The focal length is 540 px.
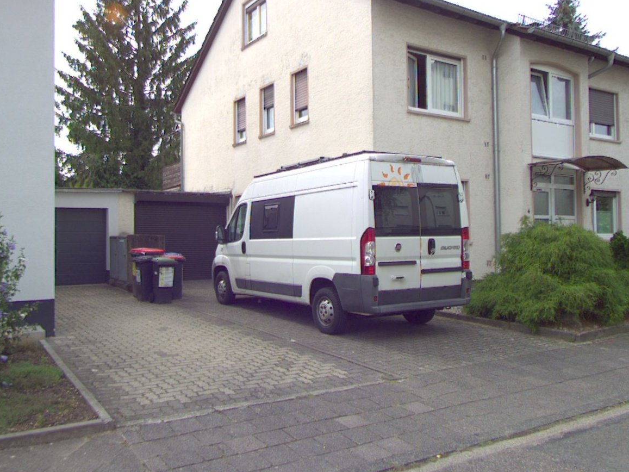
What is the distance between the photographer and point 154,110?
95.1 feet

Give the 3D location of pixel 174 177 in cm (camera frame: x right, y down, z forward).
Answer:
(-531, -214, 1992)

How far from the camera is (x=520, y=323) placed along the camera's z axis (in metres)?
8.78

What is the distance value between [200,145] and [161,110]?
12.3m

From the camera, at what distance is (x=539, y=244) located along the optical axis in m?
9.07

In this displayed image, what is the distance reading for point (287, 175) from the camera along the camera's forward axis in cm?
897

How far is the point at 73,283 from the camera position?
13636 mm

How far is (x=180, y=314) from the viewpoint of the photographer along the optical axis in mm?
9440

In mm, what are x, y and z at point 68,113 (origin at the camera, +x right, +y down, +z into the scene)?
(-12579, -6024, 26077)

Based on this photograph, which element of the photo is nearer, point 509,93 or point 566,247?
point 566,247

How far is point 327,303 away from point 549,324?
10.7 feet

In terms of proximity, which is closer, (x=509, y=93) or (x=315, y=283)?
(x=315, y=283)

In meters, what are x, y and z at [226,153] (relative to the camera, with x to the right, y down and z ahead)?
(-2.74, -2.45, 16.42)

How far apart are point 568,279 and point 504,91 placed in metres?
6.11

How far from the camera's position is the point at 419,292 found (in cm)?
776

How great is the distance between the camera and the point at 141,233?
12.3m

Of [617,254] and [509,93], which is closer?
[617,254]

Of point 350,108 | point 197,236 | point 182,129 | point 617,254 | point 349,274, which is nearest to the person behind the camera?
point 349,274

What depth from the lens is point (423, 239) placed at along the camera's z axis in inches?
309

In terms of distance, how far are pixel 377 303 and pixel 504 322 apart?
2796 mm

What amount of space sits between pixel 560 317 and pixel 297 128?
724 centimetres

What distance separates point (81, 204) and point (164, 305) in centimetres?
484

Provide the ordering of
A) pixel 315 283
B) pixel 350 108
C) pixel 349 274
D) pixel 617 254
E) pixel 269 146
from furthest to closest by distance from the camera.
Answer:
pixel 269 146 → pixel 350 108 → pixel 617 254 → pixel 315 283 → pixel 349 274
